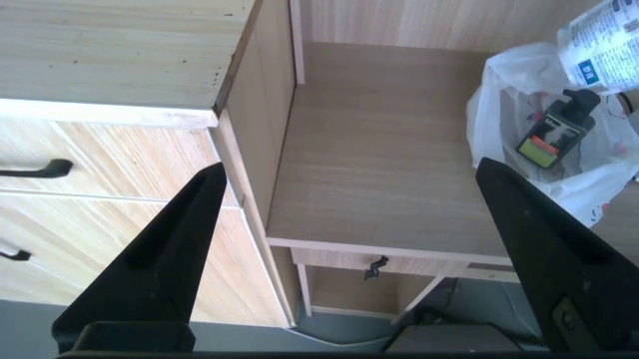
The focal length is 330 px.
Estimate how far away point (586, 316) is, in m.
0.077
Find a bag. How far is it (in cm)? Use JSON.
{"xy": [524, 81], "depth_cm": 56.9}
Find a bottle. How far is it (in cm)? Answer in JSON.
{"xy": [564, 125], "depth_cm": 45.9}
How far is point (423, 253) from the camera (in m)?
0.457
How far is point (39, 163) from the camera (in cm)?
32.8
